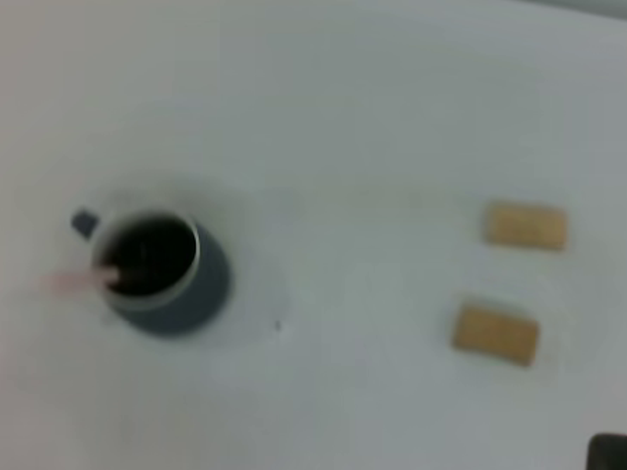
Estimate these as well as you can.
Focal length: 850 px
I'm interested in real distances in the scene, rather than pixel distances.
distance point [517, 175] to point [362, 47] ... 175 millimeters
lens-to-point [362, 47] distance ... 738 millimeters
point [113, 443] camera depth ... 637 millimeters
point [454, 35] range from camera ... 734 millimeters
